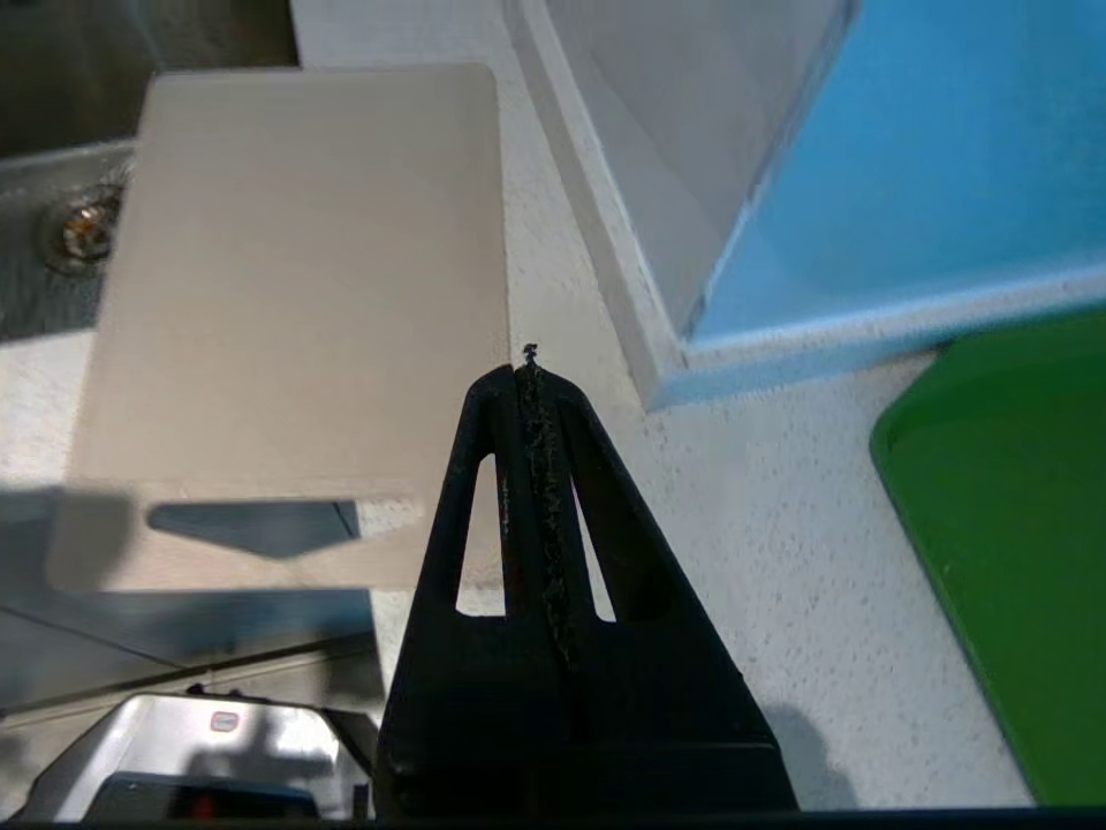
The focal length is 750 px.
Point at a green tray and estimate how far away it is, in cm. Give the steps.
Pixel: (1031, 436)
Edges: (1029, 325), (1029, 783)
Apparent span = 783 − 325 = 458 px
Real span ≈ 23.1 cm
Depth = focal length × real span / apparent span = 750 × 23.1 / 458 = 37.8 cm
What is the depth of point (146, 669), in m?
1.07
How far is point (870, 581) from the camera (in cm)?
36.8
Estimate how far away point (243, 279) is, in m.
0.46
